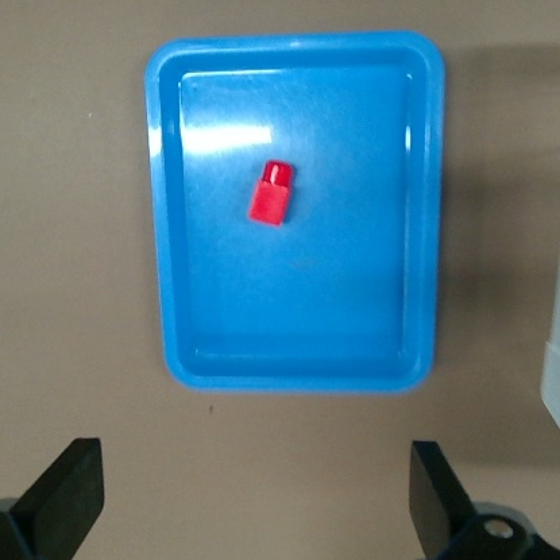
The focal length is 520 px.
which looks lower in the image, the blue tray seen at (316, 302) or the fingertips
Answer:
the fingertips
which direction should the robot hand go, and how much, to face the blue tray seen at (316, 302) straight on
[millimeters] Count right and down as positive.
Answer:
37, -1
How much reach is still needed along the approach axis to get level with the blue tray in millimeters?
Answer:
369
